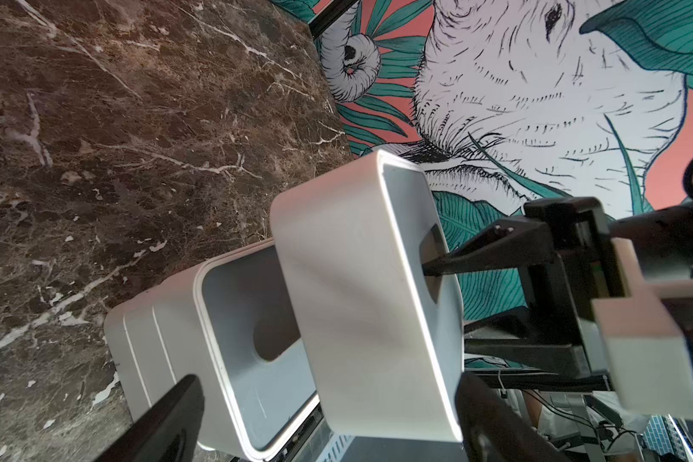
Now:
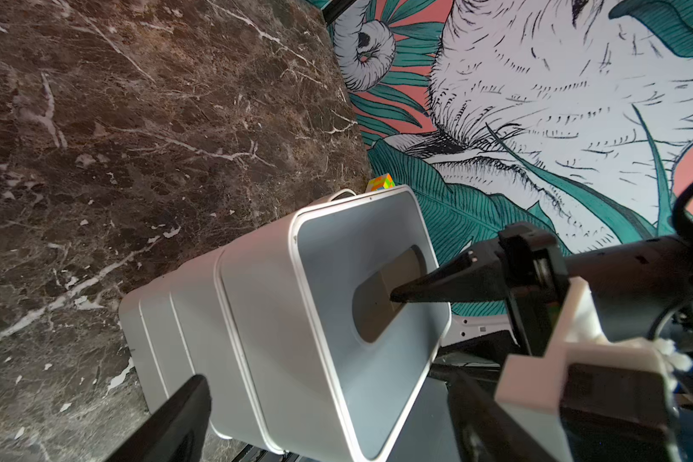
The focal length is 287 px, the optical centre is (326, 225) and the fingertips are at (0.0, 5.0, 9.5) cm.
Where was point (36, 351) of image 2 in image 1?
[20, 368]
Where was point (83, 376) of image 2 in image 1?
[67, 392]
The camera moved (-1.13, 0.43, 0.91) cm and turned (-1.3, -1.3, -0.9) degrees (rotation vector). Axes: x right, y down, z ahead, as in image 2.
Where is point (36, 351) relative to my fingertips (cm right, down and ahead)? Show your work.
In image 1: (20, 368)
Lens distortion: small
Without the rotation = (20, 368) rotated by (1.3, 1.3, 0.9) degrees = (35, 352)
Disparity in x = 35 − 36 = -1 px, too small to triangulate
Depth by eye ≈ 22.4 cm
Right of the camera ≈ -22.6 cm
Down from the camera ≈ 9.2 cm
From the fingertips = (right, down, depth) − fingertips = (-22.6, 9.2, 22.4) − (0.0, 5.0, 9.5) = (-22.6, 4.2, 12.9) cm
Between the fingers? no
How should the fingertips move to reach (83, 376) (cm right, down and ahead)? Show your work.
In image 1: (67, 392)
Lens distortion: small
Without the rotation = (67, 392) rotated by (1.3, 1.3, 0.9) degrees = (79, 376)
Disparity in x = 79 − 83 = -4 px, too small to triangulate
Depth by eye ≈ 24.0 cm
Right of the camera ≈ -20.3 cm
Down from the camera ≈ 11.9 cm
From the fingertips = (right, down, depth) − fingertips = (-20.3, 11.9, 24.0) − (0.0, 5.0, 9.5) = (-20.3, 6.9, 14.5) cm
Between the fingers? no
